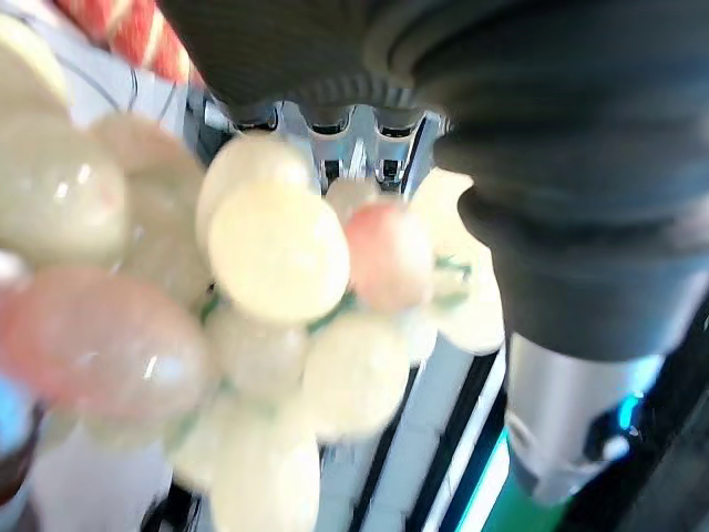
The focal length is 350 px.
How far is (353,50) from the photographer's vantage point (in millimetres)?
57

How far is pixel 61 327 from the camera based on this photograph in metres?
0.075

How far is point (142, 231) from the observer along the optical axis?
8.5 cm

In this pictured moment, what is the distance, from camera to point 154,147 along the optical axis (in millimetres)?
87

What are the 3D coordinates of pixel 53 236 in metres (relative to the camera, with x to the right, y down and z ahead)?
(-0.067, -0.011, 0.074)

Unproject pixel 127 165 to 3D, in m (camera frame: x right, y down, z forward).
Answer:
(-0.056, -0.029, 0.082)

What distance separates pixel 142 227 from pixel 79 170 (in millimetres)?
16

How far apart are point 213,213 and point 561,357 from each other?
82 mm

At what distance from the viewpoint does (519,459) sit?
7.9 centimetres

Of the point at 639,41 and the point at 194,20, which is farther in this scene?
the point at 194,20

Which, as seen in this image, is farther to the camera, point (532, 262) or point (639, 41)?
point (532, 262)

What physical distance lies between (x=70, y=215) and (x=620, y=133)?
100 millimetres

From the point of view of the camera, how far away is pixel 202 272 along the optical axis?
0.093 metres

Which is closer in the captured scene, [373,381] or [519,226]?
[519,226]

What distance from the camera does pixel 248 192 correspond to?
81mm

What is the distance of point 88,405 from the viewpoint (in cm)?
7.8

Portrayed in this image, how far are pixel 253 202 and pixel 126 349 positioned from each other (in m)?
0.044

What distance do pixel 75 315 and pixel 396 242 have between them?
7.5 cm

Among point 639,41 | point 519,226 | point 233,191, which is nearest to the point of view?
point 639,41

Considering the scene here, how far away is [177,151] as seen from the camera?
9.2cm

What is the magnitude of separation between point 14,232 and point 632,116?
109 mm

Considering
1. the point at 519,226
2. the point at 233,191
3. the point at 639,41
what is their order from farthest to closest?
1. the point at 233,191
2. the point at 519,226
3. the point at 639,41

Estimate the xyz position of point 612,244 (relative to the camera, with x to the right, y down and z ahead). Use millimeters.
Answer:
(35, -6, 50)
